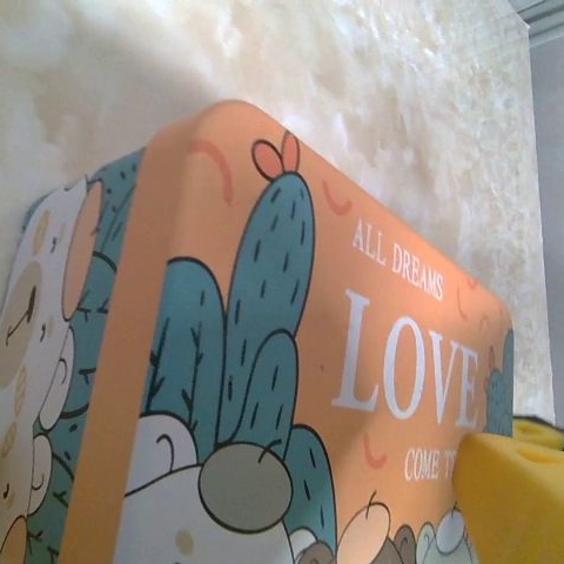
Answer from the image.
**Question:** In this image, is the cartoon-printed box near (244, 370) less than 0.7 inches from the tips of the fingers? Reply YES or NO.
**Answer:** NO

